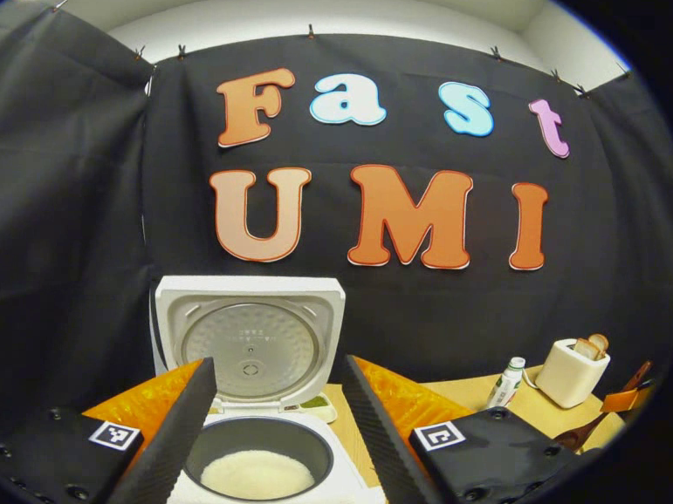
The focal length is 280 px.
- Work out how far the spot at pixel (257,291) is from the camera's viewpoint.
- 31.4 centimetres
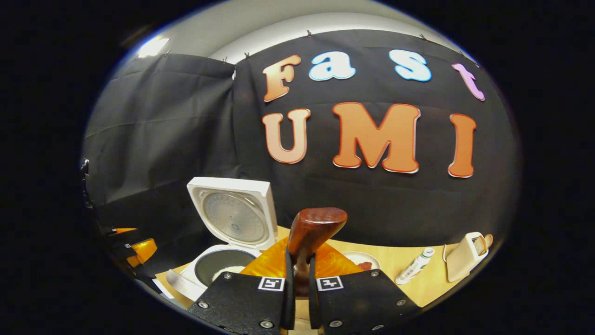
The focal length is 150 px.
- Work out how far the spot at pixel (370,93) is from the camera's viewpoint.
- 51.8 centimetres
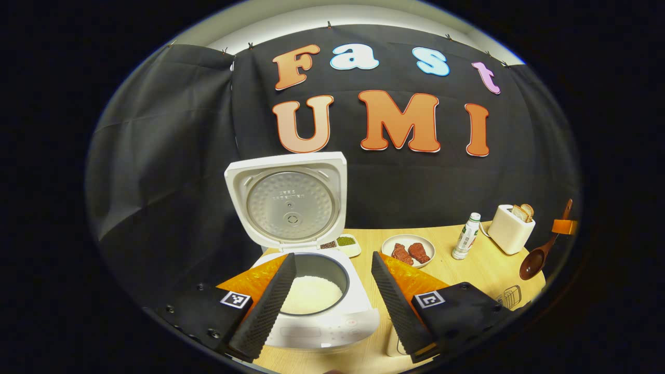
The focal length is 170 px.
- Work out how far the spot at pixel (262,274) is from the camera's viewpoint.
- 9.9 centimetres
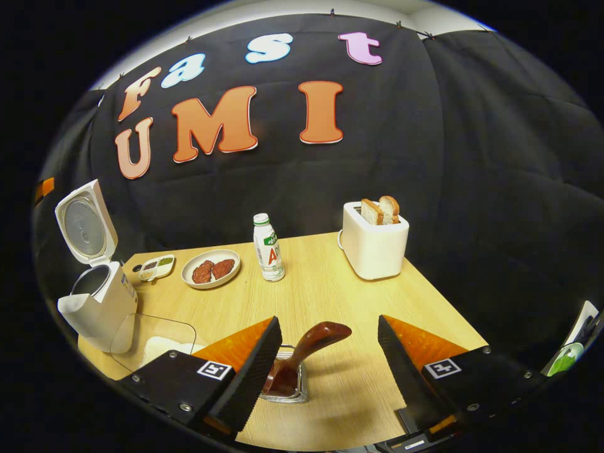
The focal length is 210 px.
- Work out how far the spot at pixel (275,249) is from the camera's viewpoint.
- 50.4 centimetres
